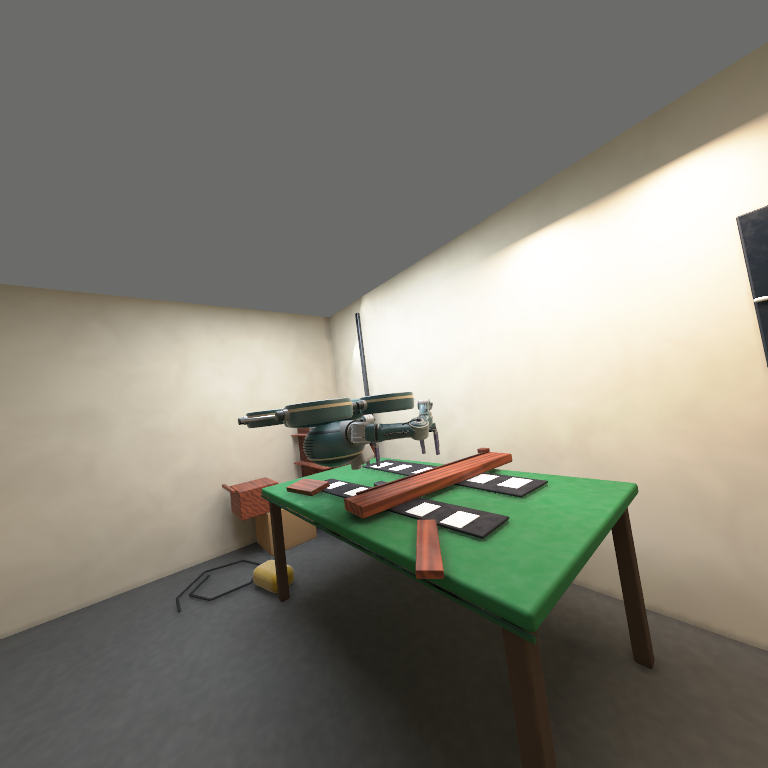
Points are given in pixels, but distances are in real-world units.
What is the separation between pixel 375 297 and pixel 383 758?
292.7 centimetres

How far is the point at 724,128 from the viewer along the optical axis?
1.195 meters

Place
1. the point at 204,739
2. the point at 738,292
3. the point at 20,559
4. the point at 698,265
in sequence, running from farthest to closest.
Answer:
the point at 20,559, the point at 698,265, the point at 738,292, the point at 204,739

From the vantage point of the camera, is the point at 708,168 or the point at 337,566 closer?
the point at 708,168

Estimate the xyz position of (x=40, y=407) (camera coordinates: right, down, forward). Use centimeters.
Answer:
(-246.1, 16.8, 210.3)

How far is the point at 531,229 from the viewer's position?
70.48 inches

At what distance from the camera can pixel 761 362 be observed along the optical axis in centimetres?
115.6

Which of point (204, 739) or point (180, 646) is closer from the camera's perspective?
point (204, 739)

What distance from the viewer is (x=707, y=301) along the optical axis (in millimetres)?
1256

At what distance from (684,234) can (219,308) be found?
3.391m

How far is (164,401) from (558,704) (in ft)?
10.252

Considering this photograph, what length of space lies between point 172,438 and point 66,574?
1076 mm

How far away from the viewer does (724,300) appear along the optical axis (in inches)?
48.03

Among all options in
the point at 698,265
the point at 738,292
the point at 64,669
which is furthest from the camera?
the point at 64,669

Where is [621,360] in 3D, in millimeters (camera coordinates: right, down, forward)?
(1207, -119, 1491)

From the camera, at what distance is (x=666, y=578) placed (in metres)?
1.406

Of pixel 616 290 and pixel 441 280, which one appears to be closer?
pixel 616 290

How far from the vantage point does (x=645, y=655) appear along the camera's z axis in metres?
1.176

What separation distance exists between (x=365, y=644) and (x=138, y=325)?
289.4 cm

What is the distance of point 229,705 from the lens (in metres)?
1.241

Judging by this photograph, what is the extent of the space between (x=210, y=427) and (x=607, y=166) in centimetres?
338.9

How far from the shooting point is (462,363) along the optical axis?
2.225m

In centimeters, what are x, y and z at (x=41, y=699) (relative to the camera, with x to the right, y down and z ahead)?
(-161.9, 149.1, 138.7)
